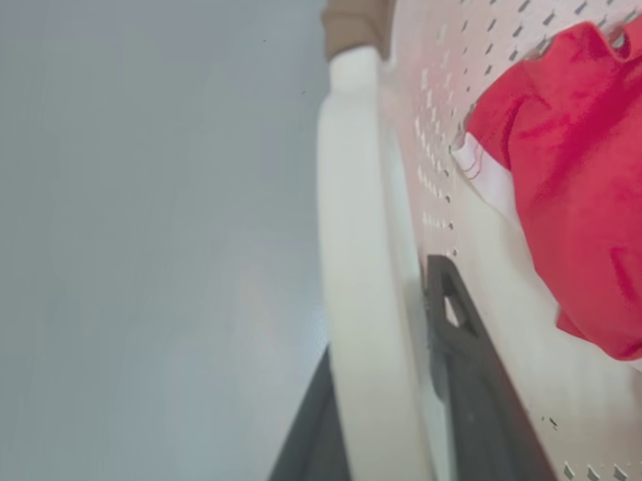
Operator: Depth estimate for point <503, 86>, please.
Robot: 174 millimetres
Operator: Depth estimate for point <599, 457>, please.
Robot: 168 millimetres
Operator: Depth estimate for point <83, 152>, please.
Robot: 378 millimetres
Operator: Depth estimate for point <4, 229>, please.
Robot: 391 millimetres
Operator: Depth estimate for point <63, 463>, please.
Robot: 349 millimetres
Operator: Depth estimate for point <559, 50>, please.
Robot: 165 millimetres
